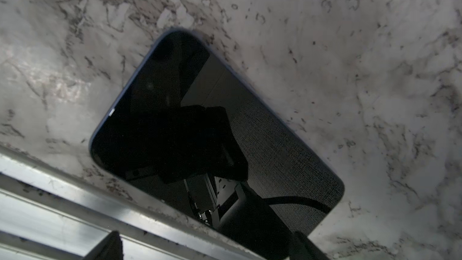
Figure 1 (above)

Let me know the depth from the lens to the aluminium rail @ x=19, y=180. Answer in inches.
Roughly 3.9 inches from the viewpoint.
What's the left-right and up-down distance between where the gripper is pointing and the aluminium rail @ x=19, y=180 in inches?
Adjust 3.6 inches left and 0.9 inches up.
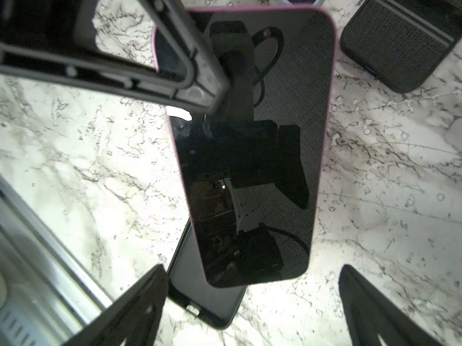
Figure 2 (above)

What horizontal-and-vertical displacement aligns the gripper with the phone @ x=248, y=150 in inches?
0.1 inches left and 2.0 inches up in the end effector's frame.
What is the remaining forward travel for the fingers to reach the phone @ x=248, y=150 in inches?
Still 1.1 inches.
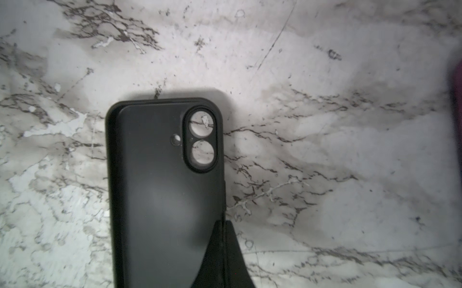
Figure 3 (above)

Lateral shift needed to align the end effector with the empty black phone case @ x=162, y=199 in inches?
Roughly 1.6 inches left for the empty black phone case @ x=162, y=199.
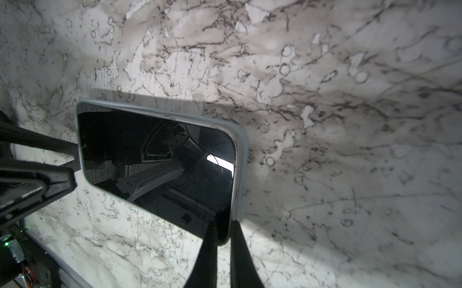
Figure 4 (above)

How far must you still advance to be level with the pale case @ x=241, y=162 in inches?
0.7 inches.
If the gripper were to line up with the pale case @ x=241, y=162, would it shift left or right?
Confirmed: right.
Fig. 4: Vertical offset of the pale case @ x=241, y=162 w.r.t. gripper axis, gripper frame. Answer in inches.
Moving 1.3 inches up aligns it.
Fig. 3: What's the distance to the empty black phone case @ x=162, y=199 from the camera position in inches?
Around 4.3 inches.
